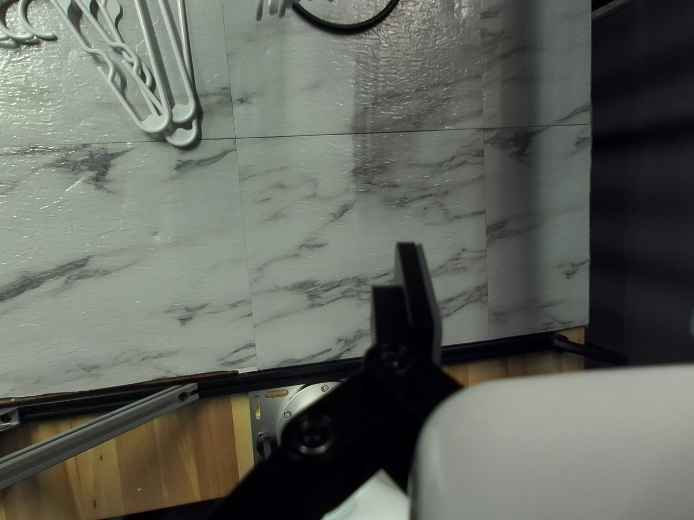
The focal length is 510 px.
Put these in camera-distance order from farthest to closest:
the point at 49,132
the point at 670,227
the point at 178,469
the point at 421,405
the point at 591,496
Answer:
the point at 670,227 > the point at 178,469 > the point at 49,132 > the point at 421,405 > the point at 591,496

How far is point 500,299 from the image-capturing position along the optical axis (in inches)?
27.09

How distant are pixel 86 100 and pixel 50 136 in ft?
0.18

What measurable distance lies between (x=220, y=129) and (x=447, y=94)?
0.923ft

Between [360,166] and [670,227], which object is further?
[670,227]

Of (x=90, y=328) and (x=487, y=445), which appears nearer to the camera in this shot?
(x=487, y=445)

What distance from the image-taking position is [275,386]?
2.074 feet

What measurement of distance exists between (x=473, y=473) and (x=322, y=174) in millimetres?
570

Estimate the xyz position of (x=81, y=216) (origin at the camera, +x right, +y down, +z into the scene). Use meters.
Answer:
(-0.292, -0.048, 0.564)

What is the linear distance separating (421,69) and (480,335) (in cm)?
35.2

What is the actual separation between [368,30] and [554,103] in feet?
0.87

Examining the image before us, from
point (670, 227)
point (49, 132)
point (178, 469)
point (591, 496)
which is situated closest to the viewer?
point (591, 496)

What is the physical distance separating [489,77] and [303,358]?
0.42 meters

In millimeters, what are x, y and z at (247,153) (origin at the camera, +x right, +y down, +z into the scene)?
(-115, -124, 596)

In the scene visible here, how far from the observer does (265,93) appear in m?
0.59

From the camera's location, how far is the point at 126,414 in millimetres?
525

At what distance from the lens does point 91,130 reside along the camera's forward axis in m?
0.56

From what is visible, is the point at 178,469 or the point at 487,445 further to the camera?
the point at 178,469

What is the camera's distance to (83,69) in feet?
1.80

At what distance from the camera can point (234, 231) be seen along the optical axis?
1.976ft

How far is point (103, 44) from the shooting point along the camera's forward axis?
1.801 feet

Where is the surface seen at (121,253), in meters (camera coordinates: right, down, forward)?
(-0.255, -0.007, 0.578)

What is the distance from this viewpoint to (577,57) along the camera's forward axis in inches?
26.49
